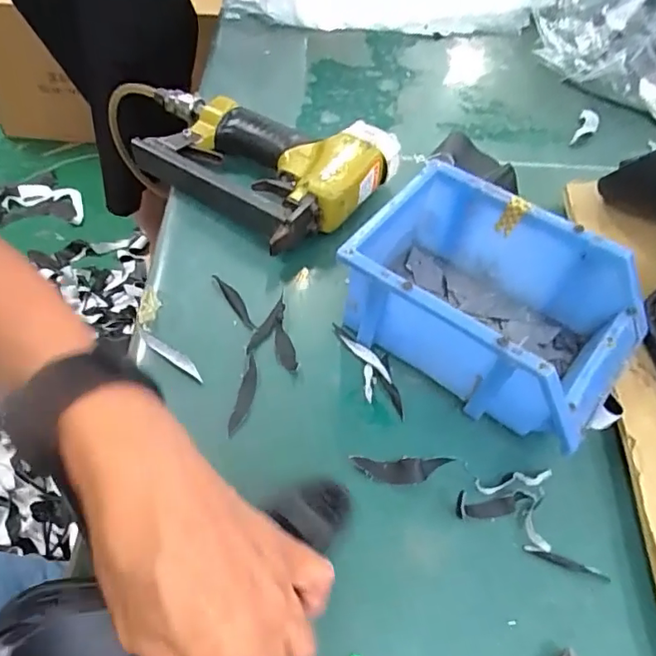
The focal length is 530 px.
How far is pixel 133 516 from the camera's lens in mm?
173

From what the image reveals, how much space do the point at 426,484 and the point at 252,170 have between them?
31.3cm

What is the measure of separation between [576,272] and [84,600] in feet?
1.19

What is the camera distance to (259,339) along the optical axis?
393mm

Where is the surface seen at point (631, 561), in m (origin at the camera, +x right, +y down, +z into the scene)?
(0.170, 0.134, 0.315)

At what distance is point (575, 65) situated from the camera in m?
0.59

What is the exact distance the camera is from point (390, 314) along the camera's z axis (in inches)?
14.35

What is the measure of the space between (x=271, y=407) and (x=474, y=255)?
0.652 feet

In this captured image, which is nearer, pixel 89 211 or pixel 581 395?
pixel 581 395

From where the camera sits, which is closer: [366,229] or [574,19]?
[366,229]

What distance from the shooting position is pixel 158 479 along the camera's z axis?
0.18 metres

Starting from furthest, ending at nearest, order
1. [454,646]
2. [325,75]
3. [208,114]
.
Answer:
[325,75] → [208,114] → [454,646]

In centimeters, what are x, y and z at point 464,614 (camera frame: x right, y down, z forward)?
(7.5, 16.1, 29.4)

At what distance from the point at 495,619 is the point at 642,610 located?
7.8 centimetres

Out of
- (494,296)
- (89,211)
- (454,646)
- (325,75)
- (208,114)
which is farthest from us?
(89,211)

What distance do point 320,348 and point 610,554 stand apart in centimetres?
21.9

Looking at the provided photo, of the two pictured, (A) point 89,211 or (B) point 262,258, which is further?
(A) point 89,211

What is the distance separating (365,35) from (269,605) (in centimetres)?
66.9

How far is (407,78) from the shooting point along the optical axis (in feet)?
2.05

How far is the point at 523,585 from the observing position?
1.010 feet

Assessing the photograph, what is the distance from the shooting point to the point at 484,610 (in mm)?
297

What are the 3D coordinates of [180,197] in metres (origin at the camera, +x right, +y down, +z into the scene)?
(-0.134, -0.114, 0.478)

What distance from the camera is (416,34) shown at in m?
0.68
